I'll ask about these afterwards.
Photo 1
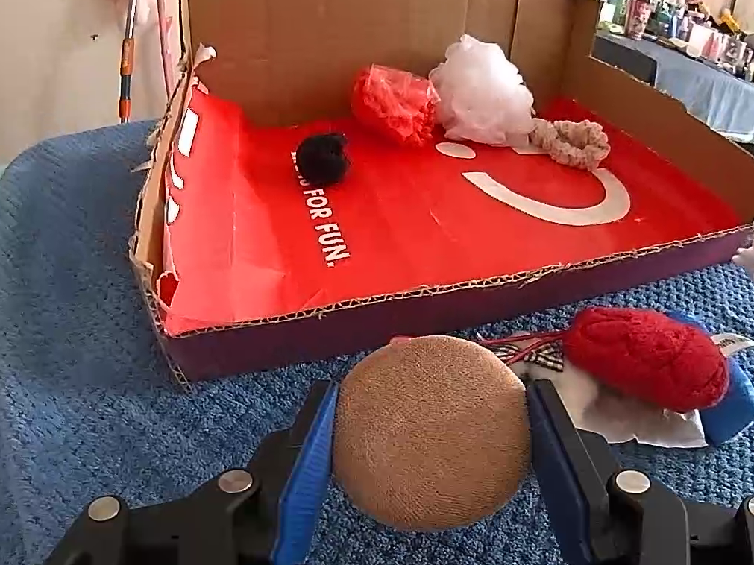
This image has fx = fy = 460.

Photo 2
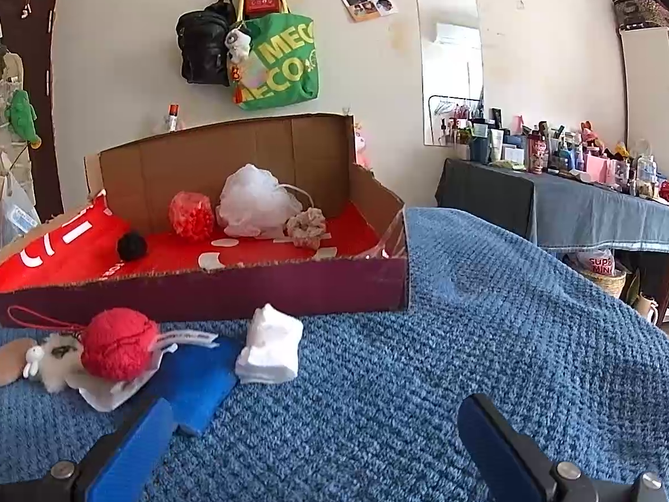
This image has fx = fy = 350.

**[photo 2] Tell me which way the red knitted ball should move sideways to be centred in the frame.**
Right

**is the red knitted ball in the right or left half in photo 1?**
Right

